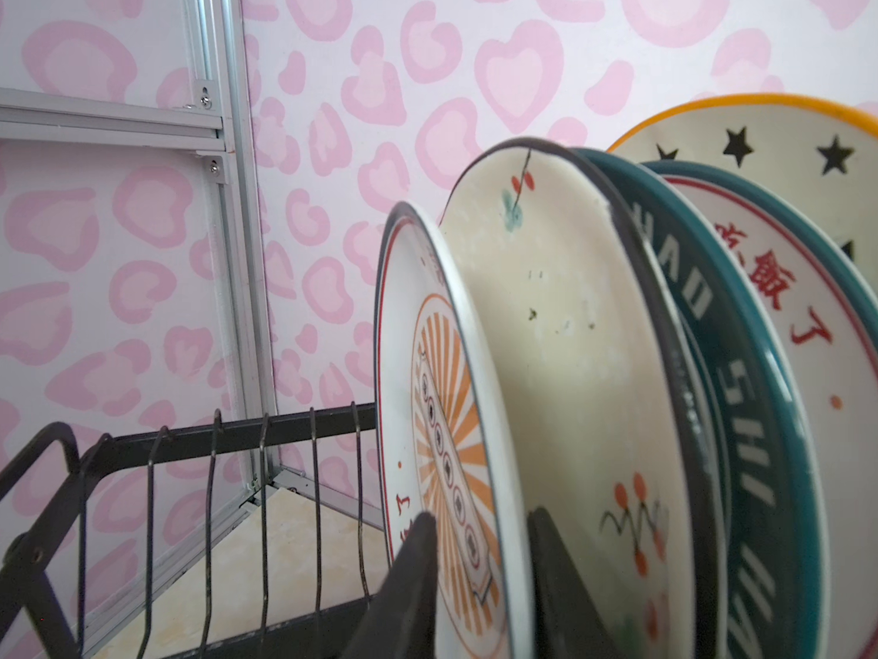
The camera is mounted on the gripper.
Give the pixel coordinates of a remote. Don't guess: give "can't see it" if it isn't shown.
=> can't see it
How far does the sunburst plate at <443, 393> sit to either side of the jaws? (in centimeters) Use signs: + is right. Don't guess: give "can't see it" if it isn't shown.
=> -1.1
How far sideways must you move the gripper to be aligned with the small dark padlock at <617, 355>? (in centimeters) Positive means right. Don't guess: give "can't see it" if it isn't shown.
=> can't see it
